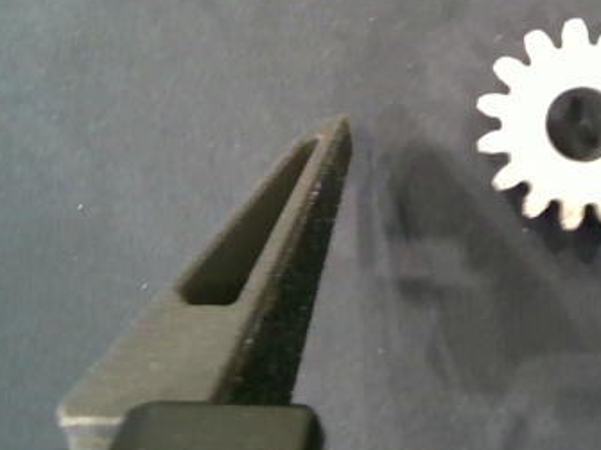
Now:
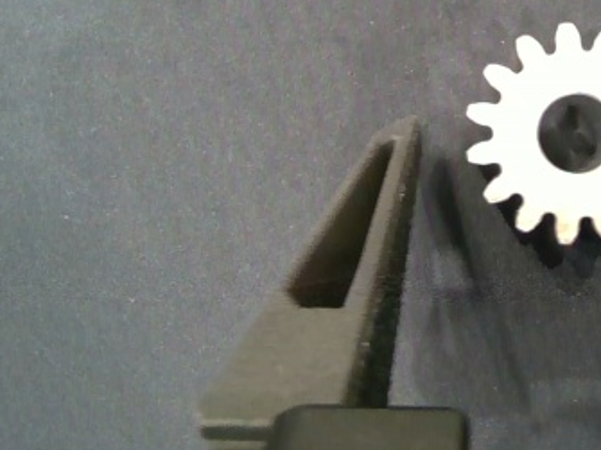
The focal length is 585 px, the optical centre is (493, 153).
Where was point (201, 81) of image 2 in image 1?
[208, 76]
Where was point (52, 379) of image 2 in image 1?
[68, 361]
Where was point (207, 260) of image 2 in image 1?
hidden
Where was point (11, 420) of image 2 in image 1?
[30, 400]
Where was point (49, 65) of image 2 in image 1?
[61, 60]
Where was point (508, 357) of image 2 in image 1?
[504, 339]
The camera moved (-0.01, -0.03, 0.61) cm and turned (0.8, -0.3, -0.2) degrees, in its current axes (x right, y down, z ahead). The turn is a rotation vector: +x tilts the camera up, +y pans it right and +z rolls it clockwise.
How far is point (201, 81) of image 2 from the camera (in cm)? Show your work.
Match in image 1: (208, 76)
Lens distortion: small
Corrected for the turn = (208, 76) rotated by (-0.8, 0.3, 0.2) degrees = (213, 83)
Disparity in x = 213 - 201 = 12 px
Pixels from centre = 213 - 493 = -280 px
Depth = (focal length * move right - pixels from centre * move ahead) / disparity = (585 * (-0.01) - (-280) * 0.61) / 12 = (-5.85 - (-170.8)) / 12 = 164.95 / 12 = 13.7 cm
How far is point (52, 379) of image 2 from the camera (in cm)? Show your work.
Match in image 1: (68, 361)
Lens distortion: small
Corrected for the turn = (68, 361) rotated by (-0.8, 0.3, 0.2) degrees = (70, 368)
Disparity in x = 70 - 52 = 18 px
Pixels from centre = 70 - 493 = -423 px
Depth = (focal length * move right - pixels from centre * move ahead) / disparity = (585 * (-0.01) - (-423) * 0.61) / 18 = (-5.85 - (-258.03)) / 18 = 252.18 / 18 = 14.0 cm
